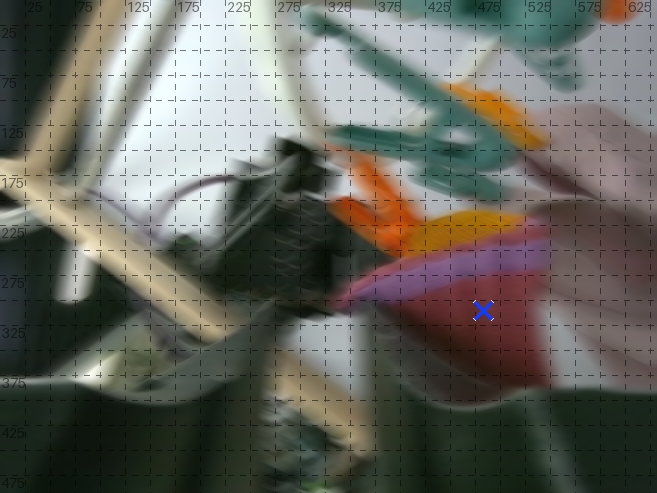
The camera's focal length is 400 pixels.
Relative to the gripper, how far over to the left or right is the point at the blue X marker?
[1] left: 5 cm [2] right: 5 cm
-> [2] right: 5 cm
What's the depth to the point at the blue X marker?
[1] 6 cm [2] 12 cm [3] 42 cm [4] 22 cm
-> [2] 12 cm
